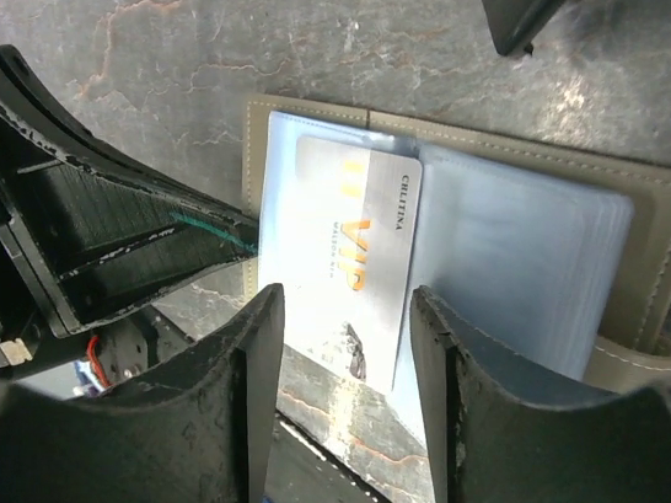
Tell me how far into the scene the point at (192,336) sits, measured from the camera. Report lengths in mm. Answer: 294 millimeters
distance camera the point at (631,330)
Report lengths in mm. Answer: 126 millimeters
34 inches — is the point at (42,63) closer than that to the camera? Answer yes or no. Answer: Yes
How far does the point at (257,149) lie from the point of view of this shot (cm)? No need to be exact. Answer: 22 centimeters
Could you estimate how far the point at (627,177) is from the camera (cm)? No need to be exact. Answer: 12 centimeters
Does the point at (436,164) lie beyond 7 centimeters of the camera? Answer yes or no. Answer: Yes
